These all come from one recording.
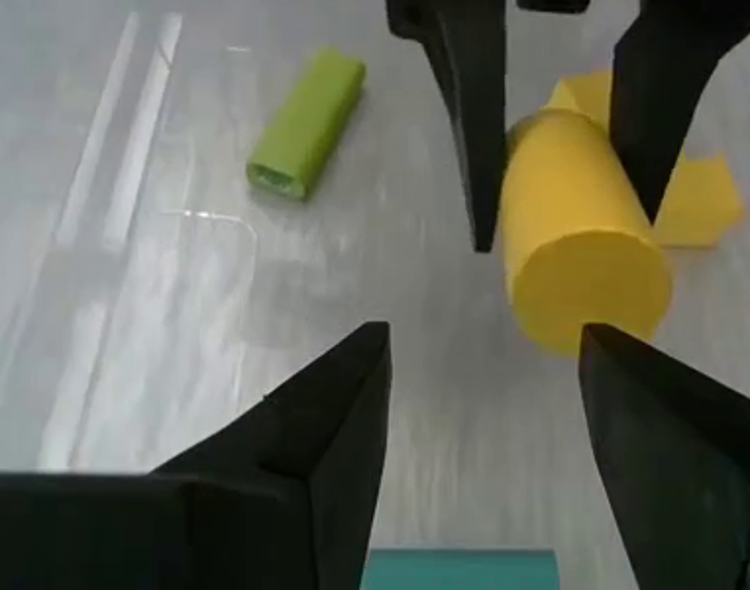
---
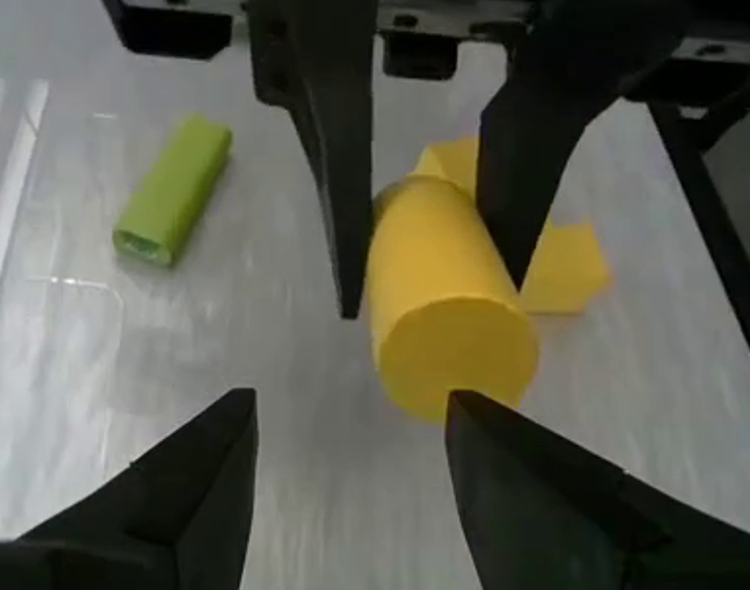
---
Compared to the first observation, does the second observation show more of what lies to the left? no
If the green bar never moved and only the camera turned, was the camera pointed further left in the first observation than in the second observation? yes
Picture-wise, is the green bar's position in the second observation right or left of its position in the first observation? left
